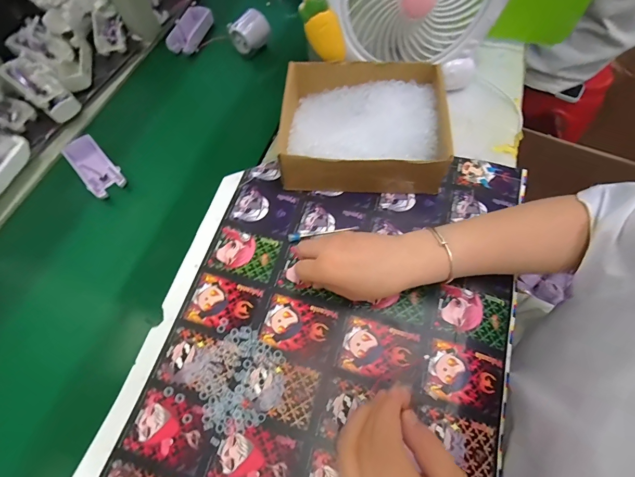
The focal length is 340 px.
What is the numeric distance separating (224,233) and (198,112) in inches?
14.45

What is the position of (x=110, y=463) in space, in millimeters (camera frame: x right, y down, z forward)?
(-200, 218, 326)

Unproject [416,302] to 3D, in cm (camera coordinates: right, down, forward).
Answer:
(11.2, 7.3, 38.1)

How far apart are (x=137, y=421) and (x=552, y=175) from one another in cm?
78.9

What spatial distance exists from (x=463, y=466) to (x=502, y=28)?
1.960ft

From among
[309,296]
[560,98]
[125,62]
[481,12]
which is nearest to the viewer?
[309,296]

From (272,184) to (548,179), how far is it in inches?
22.25

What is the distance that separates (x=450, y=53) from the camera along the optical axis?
0.481 meters

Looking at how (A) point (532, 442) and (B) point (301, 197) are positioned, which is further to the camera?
(B) point (301, 197)

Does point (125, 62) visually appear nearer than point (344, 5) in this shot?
No

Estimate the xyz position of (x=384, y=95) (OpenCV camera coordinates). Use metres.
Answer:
(0.092, -0.196, 0.463)

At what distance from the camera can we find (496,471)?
322mm

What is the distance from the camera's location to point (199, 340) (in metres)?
0.377

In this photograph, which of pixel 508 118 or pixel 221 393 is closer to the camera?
pixel 221 393

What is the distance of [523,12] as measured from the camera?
1.506 ft

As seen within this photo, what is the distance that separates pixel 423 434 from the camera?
22.1cm

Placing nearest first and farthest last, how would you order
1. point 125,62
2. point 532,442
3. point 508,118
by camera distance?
point 532,442, point 508,118, point 125,62

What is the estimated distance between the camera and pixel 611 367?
237 millimetres

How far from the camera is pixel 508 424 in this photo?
0.332 meters

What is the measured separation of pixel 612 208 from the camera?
31.0 cm

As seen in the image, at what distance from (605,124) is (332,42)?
109.2cm

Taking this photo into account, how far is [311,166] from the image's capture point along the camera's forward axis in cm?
40.4

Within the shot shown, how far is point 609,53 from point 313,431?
102.3 centimetres
